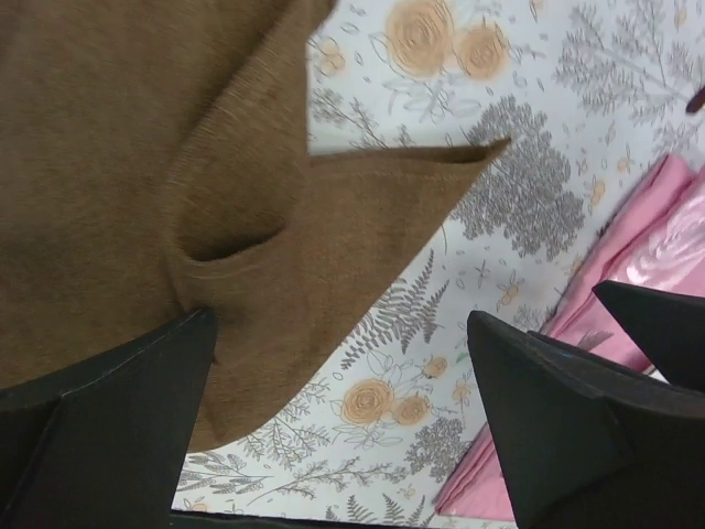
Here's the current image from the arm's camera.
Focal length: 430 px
Is the cloth at (165, 193) positioned to the left or right of the gripper in this frame?
Answer:
Left.
Distance the end effector must still advance to draw even with the cloth at (165, 193) (mm)?
Answer:
16 millimeters.
